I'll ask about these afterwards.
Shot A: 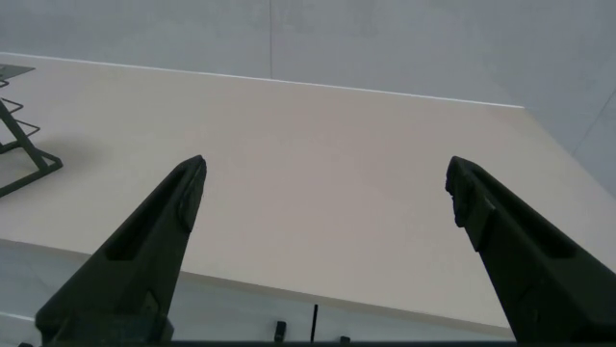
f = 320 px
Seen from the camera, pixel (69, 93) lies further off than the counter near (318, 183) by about 21 cm.
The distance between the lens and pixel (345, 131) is 55 cm.
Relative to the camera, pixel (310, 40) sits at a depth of 73 cm.
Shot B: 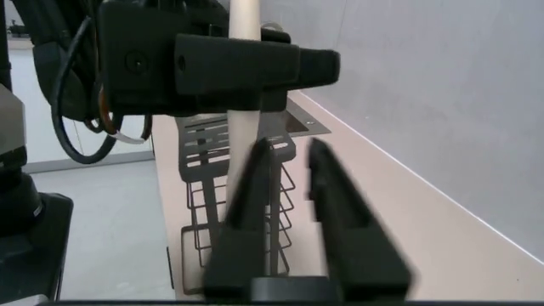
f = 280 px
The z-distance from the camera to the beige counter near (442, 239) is 43 cm.
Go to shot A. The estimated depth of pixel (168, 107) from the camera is 58 cm.
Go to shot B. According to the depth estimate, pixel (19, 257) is 38 cm from the camera.
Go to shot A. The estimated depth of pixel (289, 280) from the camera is 31 cm.
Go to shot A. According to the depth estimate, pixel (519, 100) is 70 cm from the camera.
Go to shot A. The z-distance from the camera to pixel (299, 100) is 65 cm.
